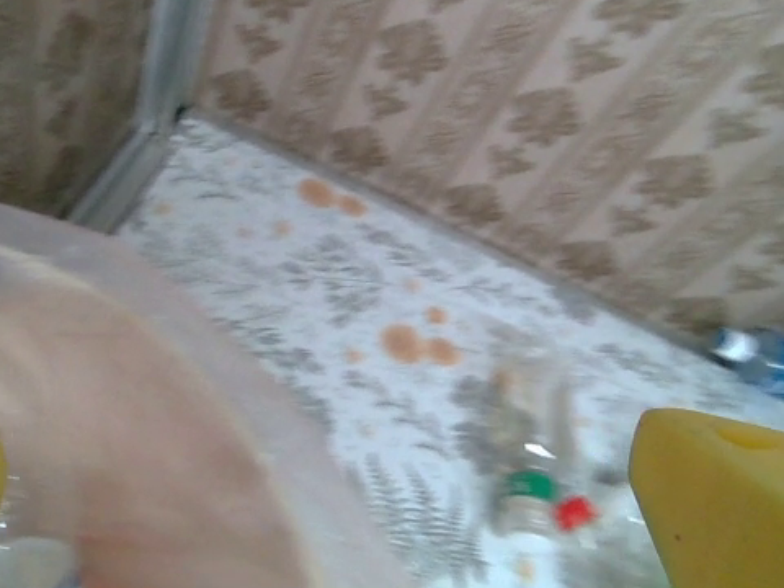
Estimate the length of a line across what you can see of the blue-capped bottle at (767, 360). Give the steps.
Actual size ≈ 6.2 cm
Opposite edges: (753, 385), (783, 335)
Apparent size = √((783 − 753)² + (385 − 335)²) = 58 px
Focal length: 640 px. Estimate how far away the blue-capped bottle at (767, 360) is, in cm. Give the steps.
Distance from the camera = focal length × actual size / apparent size = 640 × 6.2 / 58 = 68.4 cm
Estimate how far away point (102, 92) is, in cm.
56.2
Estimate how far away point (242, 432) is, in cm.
17.5
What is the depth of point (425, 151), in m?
0.672
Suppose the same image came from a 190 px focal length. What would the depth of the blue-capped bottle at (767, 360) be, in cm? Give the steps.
Distance from the camera = focal length × actual size / apparent size = 190 × 6.2 / 58 = 20.3 cm
